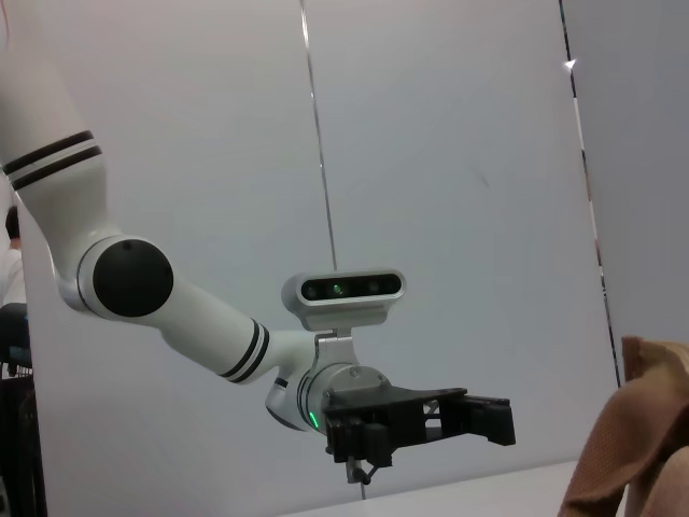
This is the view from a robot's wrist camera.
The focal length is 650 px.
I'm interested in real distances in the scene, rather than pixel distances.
Give an estimate of the distance between the spot at (x=439, y=309) and the spot at (x=219, y=268).
=> About 32.7 cm
Tell me if the spot at (x=505, y=363) is beyond 200 cm from the camera. True or false?
=> False
So is the spot at (x=439, y=309) further from the camera than 170 cm, would you say? True or false?
=> False
Measure the straight-line distance from the spot at (x=17, y=394) to the spot at (x=505, y=363).
=> About 69.5 cm
